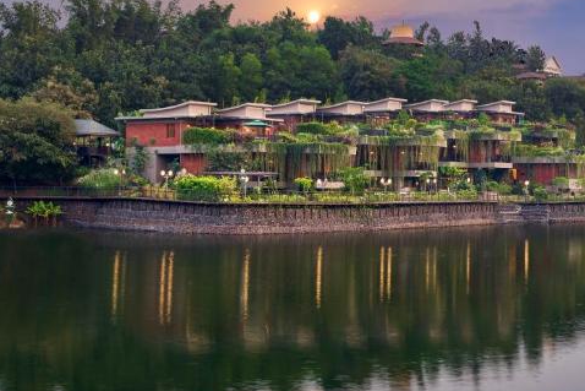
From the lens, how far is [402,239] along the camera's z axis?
56.1 m

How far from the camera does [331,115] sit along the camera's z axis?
7967cm

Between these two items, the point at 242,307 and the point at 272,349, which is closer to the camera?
the point at 272,349

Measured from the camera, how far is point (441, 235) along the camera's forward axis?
59.7m

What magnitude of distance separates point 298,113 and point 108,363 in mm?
53904

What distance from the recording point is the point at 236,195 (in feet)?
197

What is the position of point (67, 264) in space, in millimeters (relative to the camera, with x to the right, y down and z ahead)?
(-9181, 2812, 42025)

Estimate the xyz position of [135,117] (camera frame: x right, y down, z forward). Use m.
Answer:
(-11.20, -5.61, 72.88)

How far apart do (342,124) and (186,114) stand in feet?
43.2

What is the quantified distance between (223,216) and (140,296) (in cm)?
2460

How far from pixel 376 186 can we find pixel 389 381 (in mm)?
48651

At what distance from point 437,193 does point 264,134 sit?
512 inches

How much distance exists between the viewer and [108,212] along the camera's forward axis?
63.2m

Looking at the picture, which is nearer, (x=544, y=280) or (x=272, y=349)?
(x=272, y=349)

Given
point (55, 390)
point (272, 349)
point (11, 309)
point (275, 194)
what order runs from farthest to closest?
point (275, 194), point (11, 309), point (272, 349), point (55, 390)

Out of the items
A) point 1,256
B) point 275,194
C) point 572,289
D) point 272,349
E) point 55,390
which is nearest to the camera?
point 55,390

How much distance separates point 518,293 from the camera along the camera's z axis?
34968 mm

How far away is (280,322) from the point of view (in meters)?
28.4

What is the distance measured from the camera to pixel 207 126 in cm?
7217

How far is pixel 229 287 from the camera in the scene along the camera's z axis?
35186mm

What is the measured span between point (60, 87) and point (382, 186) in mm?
26644

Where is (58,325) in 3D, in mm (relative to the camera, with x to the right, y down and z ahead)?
(-6346, 3527, 27861)

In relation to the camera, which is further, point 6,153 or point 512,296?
point 6,153
